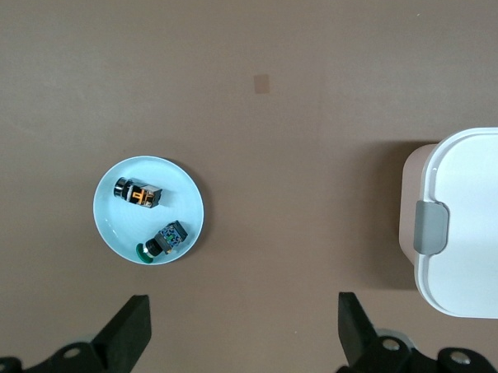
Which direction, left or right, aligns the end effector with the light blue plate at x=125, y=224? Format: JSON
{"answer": "left"}

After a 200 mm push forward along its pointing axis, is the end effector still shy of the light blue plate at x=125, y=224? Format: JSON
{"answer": true}

